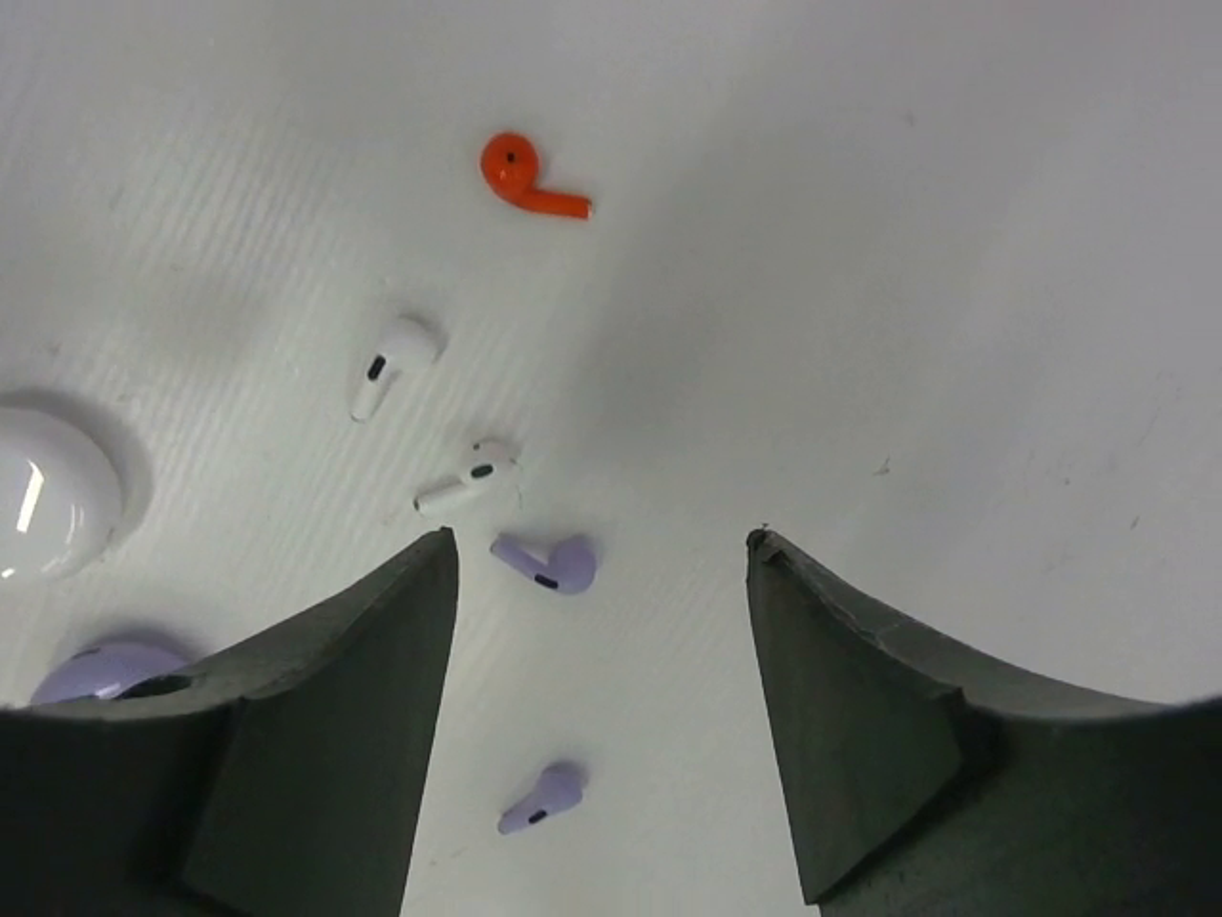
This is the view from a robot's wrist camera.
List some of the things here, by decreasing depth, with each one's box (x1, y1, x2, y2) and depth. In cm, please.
- purple earbud: [498, 762, 584, 835], 25.6 cm
- purple earbud: [491, 535, 598, 594], 22.9 cm
- white earbud: [414, 439, 519, 518], 21.5 cm
- white earbud: [351, 317, 441, 422], 20.2 cm
- orange earbud: [481, 134, 592, 220], 19.5 cm

